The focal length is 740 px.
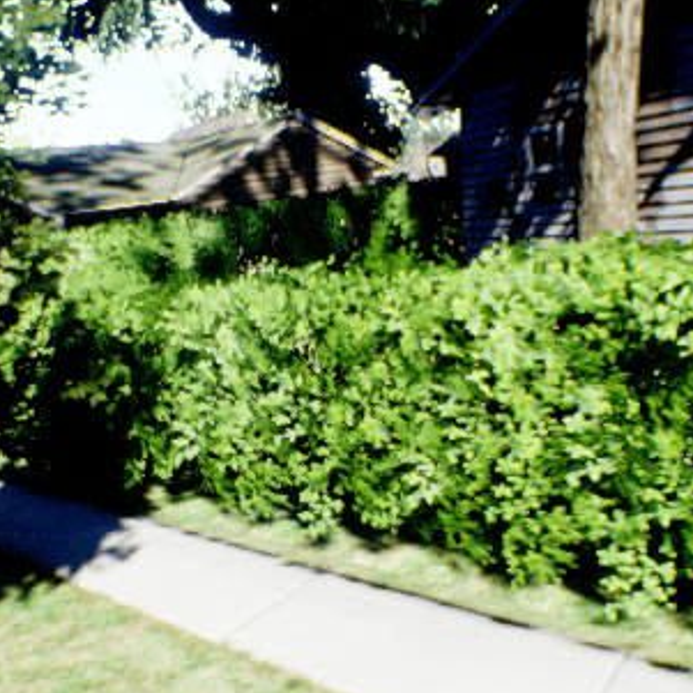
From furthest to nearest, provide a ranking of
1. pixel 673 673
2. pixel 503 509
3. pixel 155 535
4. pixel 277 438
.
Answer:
pixel 155 535
pixel 277 438
pixel 503 509
pixel 673 673

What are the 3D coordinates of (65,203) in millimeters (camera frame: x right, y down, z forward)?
(-7759, -3802, 20141)

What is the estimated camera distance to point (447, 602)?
16.4 ft

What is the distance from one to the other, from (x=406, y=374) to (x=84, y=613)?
3.02m

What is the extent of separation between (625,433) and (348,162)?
27237 mm

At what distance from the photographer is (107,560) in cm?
610

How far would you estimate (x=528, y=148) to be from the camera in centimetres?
1615

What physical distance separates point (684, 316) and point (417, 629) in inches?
94.7

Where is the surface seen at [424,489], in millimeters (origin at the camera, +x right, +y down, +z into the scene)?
(544, 1061, 5348)

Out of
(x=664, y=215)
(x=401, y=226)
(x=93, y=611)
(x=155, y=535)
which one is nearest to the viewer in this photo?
(x=93, y=611)

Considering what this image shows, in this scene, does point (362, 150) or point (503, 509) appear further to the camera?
point (362, 150)

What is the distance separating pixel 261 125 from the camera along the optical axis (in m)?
27.6

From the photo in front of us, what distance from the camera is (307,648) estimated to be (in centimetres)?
455

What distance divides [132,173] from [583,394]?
72.6 ft

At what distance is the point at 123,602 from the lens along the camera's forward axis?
5.34 meters

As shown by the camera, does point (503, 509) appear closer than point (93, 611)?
Yes

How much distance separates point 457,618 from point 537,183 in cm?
1559

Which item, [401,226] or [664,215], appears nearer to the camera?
[664,215]

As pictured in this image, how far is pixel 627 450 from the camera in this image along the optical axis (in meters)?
4.57

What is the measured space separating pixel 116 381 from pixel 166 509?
180 centimetres

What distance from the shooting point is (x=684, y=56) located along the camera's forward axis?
13.0m

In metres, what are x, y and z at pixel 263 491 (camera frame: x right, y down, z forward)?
(-0.76, 1.32, 6.43)

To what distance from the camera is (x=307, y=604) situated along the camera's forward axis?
509 centimetres
